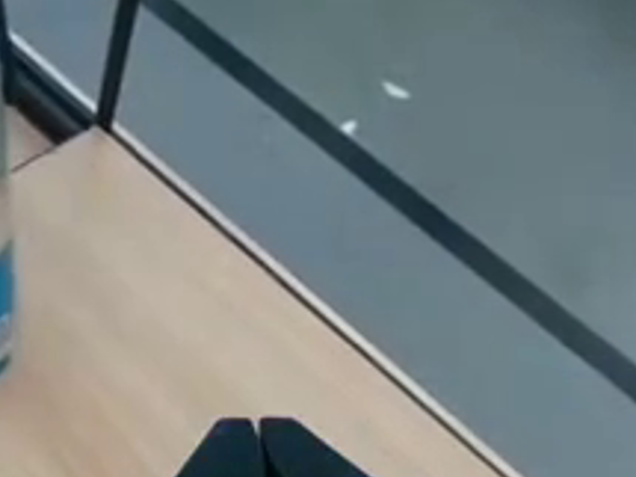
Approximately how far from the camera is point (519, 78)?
7.220ft

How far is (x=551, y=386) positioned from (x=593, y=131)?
0.707 metres

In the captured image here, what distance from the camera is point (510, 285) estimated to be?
5.881 feet

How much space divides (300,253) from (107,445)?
1.309m

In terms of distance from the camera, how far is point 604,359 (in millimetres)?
1752

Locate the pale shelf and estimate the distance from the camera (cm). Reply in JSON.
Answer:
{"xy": [214, 315], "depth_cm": 42.2}

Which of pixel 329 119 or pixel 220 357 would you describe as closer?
pixel 220 357

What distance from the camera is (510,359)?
167.9 cm

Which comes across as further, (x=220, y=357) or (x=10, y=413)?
(x=220, y=357)

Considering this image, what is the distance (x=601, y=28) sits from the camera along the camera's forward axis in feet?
7.980

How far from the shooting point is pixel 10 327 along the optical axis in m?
0.336

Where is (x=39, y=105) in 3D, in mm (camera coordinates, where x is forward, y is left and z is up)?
(512, 152, 72)

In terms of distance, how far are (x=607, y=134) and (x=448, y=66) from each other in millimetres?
368

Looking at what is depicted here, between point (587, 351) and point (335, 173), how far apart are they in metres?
0.545

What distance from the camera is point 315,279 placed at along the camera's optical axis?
1650 mm

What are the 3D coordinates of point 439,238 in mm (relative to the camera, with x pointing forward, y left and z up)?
(1811, -213, -3)

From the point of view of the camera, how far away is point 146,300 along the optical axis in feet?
1.365

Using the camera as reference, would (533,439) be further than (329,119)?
No
